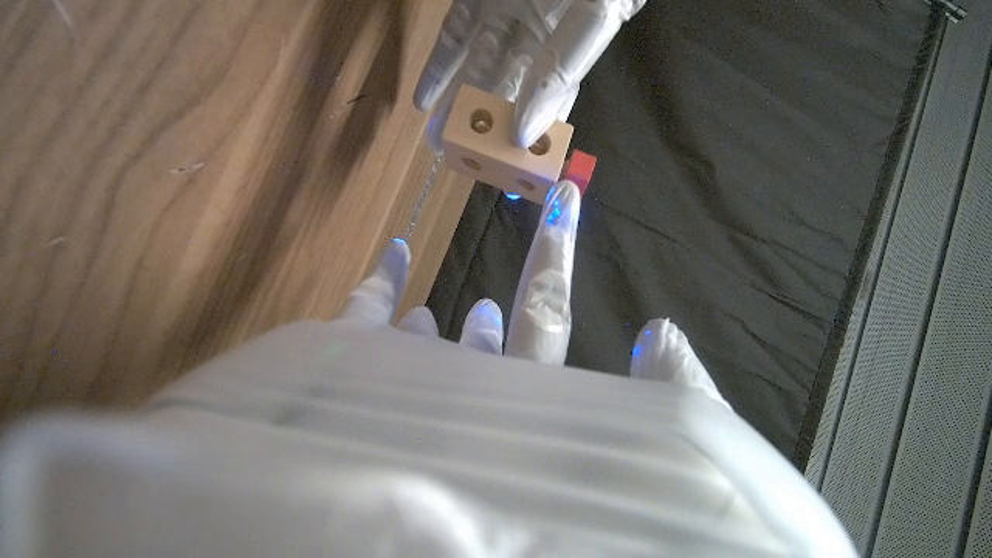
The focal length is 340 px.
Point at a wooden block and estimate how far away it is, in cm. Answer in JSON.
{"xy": [518, 169], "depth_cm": 17.1}
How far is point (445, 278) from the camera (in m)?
0.669
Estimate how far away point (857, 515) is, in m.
1.134
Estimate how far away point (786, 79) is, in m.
0.756
